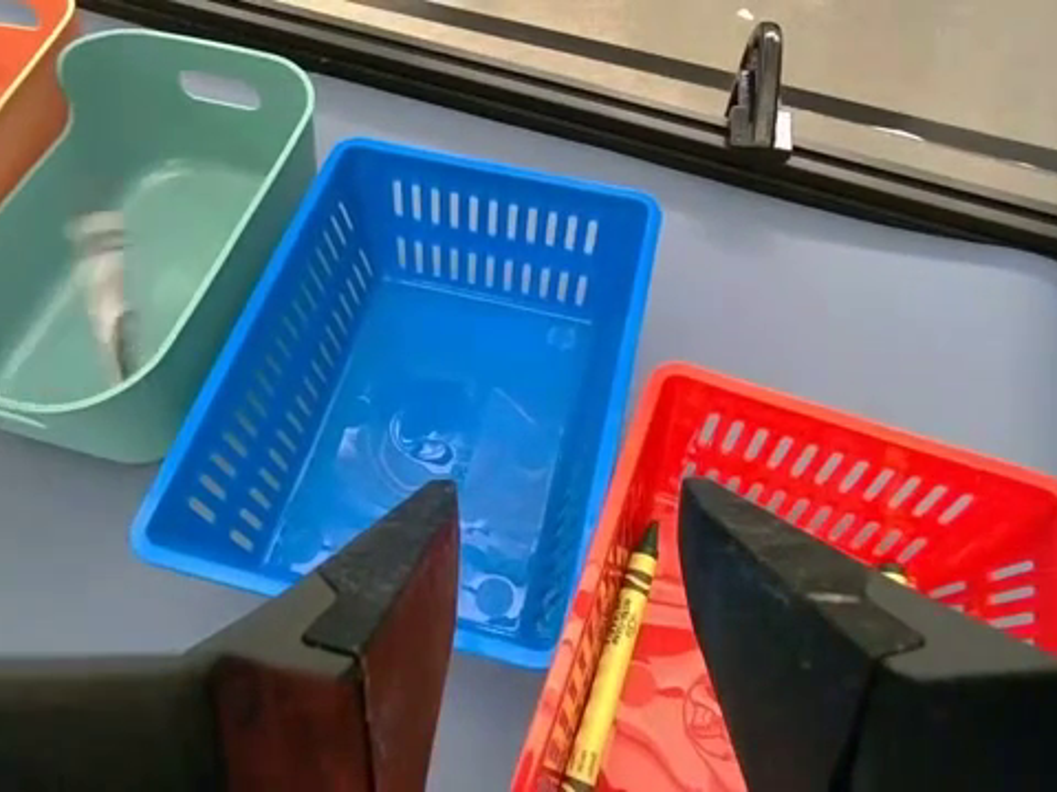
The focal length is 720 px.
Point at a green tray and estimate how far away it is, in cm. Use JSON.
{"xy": [186, 157], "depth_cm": 30.2}
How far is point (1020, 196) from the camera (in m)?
0.29
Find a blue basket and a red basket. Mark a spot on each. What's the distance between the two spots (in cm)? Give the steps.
Blue basket: pixel (426, 361), depth ~ 26.5 cm
Red basket: pixel (910, 502), depth ~ 20.2 cm
Gap across the image ~ 15.1 cm
Depth gap = 26.5 - 20.2 = 6.3 cm
Distance = sqrt(gap across the image**2 + depth gap**2) = sqrt(15.1**2 + 6.3**2) = 16.4 cm
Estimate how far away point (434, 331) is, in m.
0.27
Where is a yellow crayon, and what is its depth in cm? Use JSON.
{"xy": [595, 722], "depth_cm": 19.8}
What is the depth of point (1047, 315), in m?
0.28
